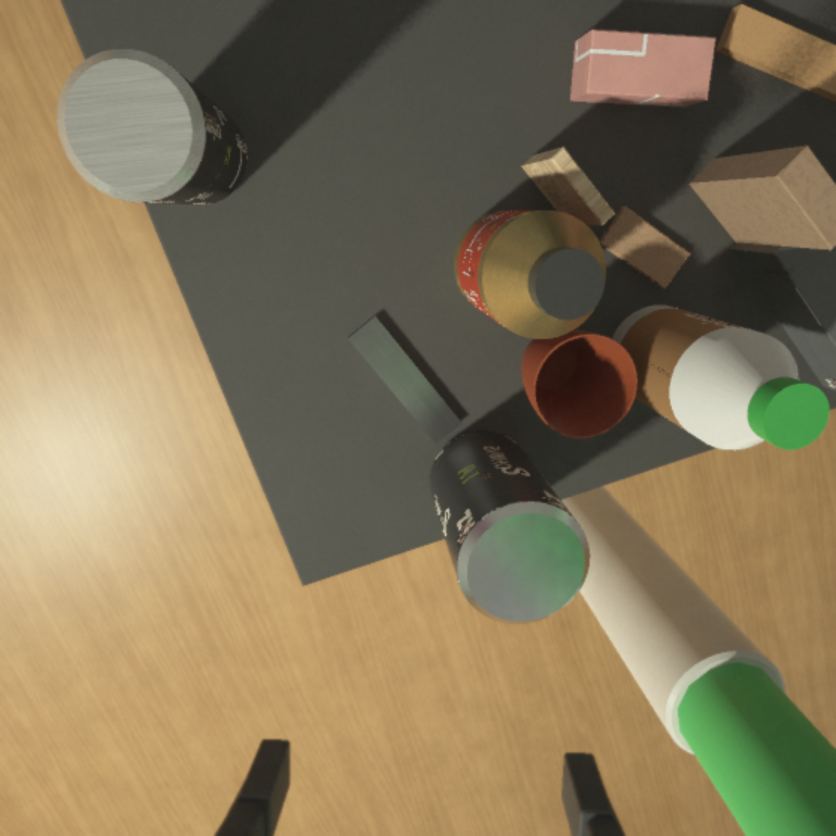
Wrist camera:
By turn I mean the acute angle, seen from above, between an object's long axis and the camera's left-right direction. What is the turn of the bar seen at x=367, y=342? approx. 52 degrees
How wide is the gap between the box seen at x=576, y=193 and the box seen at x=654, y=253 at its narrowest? approx. 0.020 m
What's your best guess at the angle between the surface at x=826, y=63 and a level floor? approx. 0 degrees
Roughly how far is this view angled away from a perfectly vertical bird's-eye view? approx. 17 degrees
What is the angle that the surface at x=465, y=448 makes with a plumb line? approx. 0 degrees
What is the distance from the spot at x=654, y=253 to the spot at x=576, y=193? approx. 0.092 m
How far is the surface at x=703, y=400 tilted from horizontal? approx. 60 degrees
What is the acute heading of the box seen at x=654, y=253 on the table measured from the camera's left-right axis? approx. 32 degrees
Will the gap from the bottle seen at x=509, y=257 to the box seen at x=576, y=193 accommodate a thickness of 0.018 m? no
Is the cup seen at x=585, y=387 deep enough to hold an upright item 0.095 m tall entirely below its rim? no
